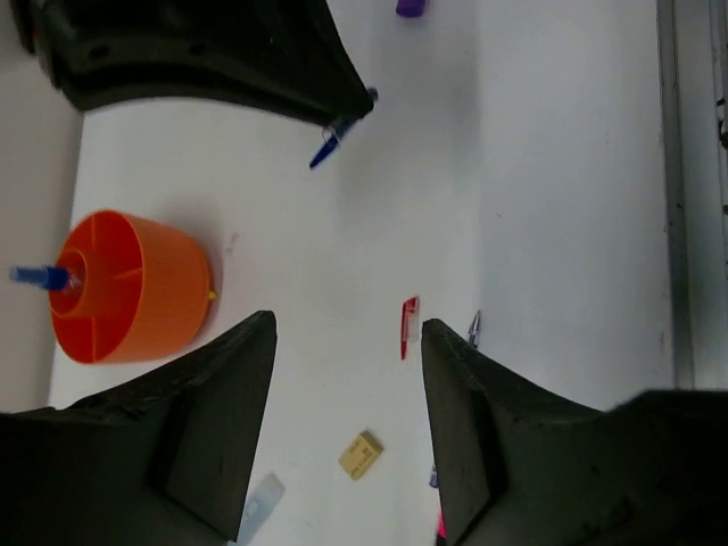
1. how much to nudge the hand left or right for the blue pen seen at 342,125
0.2 inches left
2. Give the depth of the blue pen seen at 342,125 relative to the camera.
8.2 inches
